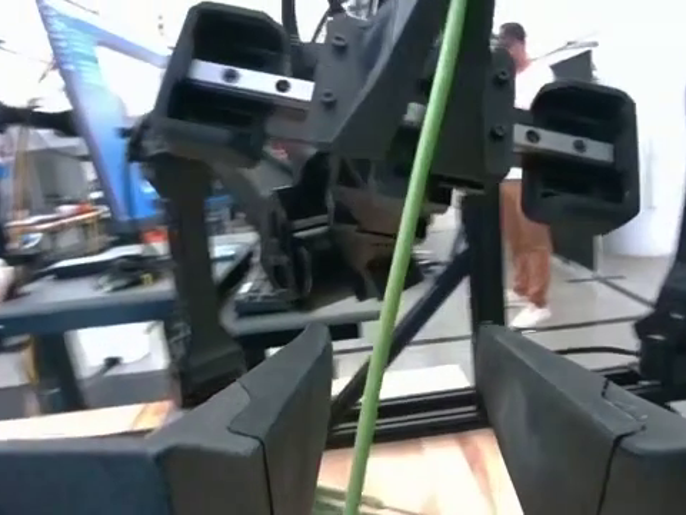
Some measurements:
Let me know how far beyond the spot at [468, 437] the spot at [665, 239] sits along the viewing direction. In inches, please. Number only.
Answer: 118.4
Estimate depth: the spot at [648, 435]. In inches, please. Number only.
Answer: 2.2
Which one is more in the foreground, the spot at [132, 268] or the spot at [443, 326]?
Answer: spot at [132, 268]
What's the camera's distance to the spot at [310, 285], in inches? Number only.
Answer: 11.7
